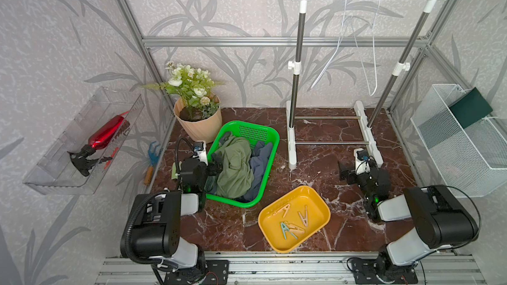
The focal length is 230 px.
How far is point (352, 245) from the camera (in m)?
0.807
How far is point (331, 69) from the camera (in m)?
1.097
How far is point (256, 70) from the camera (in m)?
1.096
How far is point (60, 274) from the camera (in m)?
0.621
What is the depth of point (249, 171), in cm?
88.2
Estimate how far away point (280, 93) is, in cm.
120.6
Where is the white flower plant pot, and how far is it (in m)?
(197, 105), 0.995 m
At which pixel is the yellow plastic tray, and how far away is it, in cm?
(295, 215), 86.4 cm
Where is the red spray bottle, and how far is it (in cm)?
(109, 132), 68.1 cm
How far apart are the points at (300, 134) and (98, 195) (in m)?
0.819
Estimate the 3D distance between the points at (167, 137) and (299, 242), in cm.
80.8
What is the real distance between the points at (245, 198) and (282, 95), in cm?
57.0
